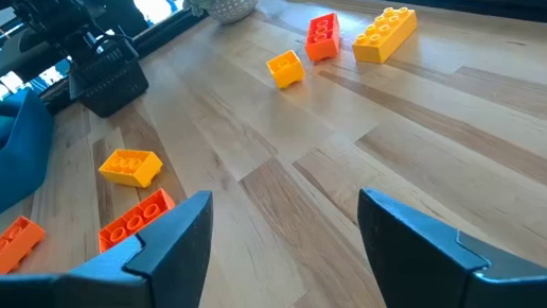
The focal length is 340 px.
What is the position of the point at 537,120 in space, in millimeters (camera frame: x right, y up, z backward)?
(169, 22, -227)

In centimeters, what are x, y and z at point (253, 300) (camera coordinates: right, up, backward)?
(-1.3, -9.0, -21.6)

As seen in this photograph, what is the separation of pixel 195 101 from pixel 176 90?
64 mm

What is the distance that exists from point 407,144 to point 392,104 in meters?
0.049

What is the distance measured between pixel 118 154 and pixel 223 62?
0.680 ft

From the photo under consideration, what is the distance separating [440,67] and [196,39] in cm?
43.8

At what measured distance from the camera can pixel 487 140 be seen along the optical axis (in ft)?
0.760

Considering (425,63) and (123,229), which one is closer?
(123,229)

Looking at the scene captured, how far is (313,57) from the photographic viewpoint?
14.96 inches

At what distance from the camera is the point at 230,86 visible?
0.428 metres

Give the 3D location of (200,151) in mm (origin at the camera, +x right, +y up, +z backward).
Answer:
(-75, 3, -352)

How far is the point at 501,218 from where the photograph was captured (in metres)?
0.194

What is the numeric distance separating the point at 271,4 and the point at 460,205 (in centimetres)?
47.9

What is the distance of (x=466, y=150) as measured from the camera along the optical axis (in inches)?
9.14

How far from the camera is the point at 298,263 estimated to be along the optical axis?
0.221m

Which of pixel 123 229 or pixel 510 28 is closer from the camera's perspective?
pixel 123 229

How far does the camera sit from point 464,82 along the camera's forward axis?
27.6cm

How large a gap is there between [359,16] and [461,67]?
6.73 inches

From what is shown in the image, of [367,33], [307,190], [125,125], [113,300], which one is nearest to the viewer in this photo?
[113,300]

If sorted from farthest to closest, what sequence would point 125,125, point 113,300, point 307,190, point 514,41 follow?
point 125,125, point 514,41, point 307,190, point 113,300

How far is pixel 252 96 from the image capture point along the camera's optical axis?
39.0 cm

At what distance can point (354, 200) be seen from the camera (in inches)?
9.40

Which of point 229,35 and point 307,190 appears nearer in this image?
point 307,190
